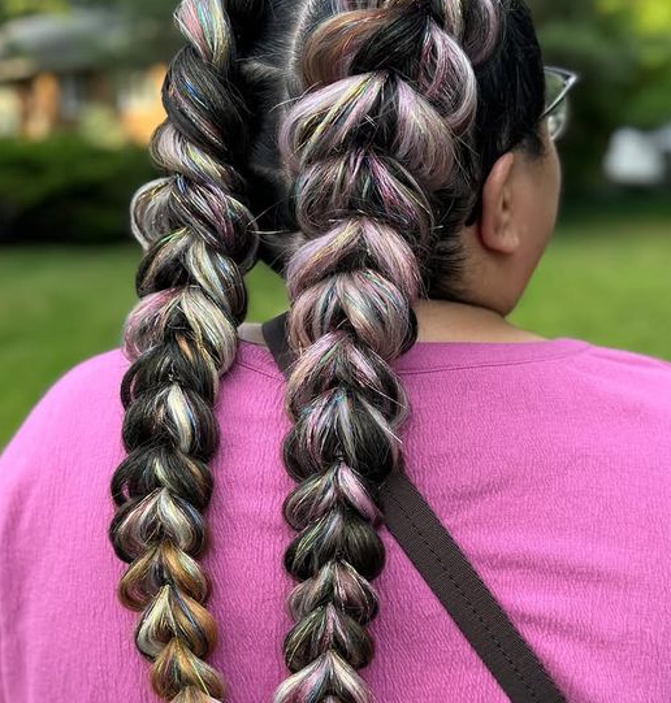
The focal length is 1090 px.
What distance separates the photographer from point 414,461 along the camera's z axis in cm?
109

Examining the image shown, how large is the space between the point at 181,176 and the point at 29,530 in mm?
421

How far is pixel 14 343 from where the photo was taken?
9.23m

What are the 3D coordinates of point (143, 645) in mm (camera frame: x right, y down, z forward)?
(-192, 294, 1086)

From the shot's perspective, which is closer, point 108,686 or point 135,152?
point 108,686

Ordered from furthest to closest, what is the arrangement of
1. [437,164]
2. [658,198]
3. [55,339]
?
1. [658,198]
2. [55,339]
3. [437,164]

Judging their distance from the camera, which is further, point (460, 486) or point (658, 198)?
point (658, 198)

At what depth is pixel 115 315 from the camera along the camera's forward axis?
10.5 m

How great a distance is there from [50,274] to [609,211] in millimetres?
9372

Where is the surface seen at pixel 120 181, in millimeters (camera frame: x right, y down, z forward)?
(-3122, -2465, 16229)

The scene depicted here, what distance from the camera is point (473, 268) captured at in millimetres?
1208

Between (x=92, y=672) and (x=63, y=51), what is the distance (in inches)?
971

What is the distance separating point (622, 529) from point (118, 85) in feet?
67.8

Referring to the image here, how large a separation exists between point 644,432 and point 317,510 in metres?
0.36

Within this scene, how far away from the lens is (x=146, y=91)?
71.2 feet

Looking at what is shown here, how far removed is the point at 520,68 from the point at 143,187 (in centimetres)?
43

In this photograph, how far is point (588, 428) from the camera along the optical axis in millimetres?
1127

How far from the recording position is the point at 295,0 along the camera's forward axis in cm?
116

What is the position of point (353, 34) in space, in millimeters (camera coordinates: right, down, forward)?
(17, -293, 1035)

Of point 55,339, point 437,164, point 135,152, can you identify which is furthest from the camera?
point 135,152

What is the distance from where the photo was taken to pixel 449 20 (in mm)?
1057

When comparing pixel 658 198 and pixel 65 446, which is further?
pixel 658 198

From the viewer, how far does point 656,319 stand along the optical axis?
9.63m
